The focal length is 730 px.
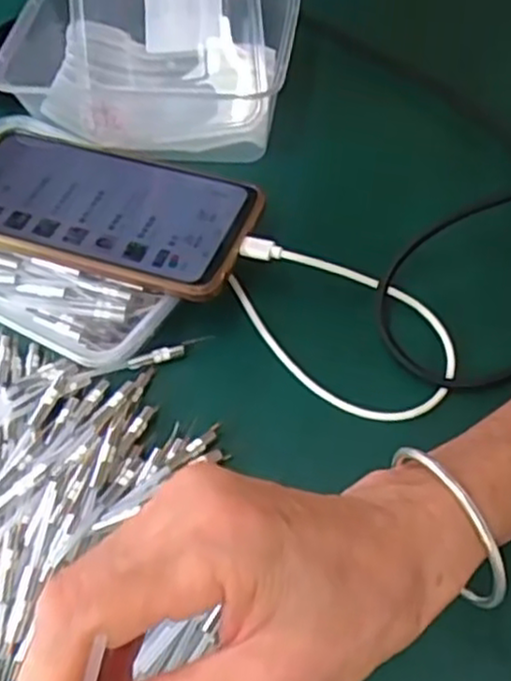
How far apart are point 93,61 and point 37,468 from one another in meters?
0.307

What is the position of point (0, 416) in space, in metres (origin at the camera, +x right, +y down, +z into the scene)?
(-0.121, 0.036, 0.361)

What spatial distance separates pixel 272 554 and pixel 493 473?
0.099 metres

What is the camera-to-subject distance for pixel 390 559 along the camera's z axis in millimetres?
215

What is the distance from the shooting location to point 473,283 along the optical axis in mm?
408

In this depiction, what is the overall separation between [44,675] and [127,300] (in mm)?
221

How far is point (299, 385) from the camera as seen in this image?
0.367m

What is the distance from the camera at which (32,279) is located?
1.274 feet

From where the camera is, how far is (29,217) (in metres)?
0.394

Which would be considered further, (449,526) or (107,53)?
(107,53)

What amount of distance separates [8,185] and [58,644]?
29.3 cm

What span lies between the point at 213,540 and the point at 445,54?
77.1cm

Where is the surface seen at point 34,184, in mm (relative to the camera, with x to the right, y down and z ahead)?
(-119, -85, 407)

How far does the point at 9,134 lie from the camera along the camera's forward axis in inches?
17.29

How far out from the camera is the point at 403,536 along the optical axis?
0.731 feet

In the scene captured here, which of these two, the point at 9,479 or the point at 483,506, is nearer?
the point at 483,506

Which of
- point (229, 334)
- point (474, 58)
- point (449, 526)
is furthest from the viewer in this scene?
point (474, 58)

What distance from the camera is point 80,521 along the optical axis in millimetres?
319

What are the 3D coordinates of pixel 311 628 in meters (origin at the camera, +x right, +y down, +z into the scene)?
(0.015, 0.077, 0.195)

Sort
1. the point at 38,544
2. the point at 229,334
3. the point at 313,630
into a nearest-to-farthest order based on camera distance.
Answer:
the point at 313,630
the point at 38,544
the point at 229,334

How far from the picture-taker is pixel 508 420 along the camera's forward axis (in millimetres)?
280

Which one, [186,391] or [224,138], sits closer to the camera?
[186,391]

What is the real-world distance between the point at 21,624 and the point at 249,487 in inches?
5.70
